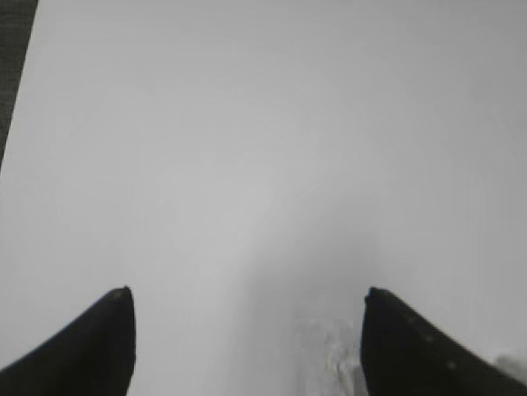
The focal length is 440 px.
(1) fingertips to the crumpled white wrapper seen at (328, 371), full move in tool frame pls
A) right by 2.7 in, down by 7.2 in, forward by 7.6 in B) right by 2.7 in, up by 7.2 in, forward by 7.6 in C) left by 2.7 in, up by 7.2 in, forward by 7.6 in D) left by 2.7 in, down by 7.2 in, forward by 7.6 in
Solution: A
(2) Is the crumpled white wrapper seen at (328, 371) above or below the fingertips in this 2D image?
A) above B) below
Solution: B
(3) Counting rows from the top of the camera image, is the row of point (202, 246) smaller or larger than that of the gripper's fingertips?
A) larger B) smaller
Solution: B
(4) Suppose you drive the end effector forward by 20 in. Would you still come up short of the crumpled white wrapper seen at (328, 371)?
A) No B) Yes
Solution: A
